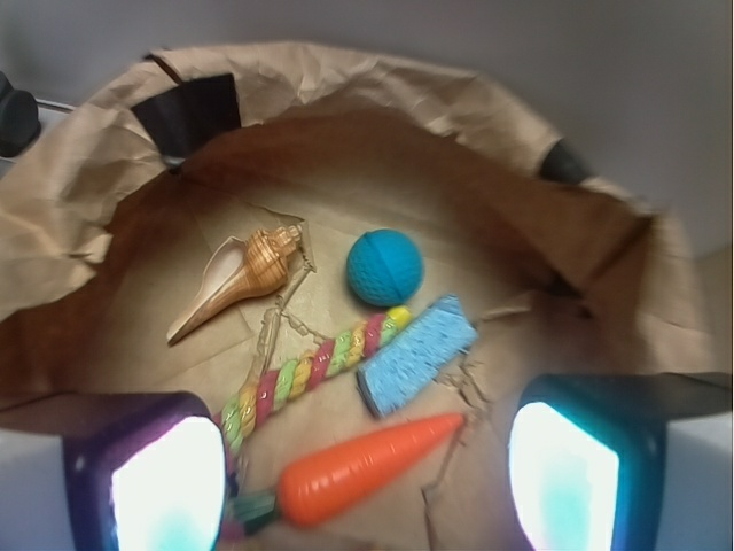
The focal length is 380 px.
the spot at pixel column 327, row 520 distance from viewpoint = 6.8 inches
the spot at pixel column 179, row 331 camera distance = 8.1 inches
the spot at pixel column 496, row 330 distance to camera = 8.8 inches
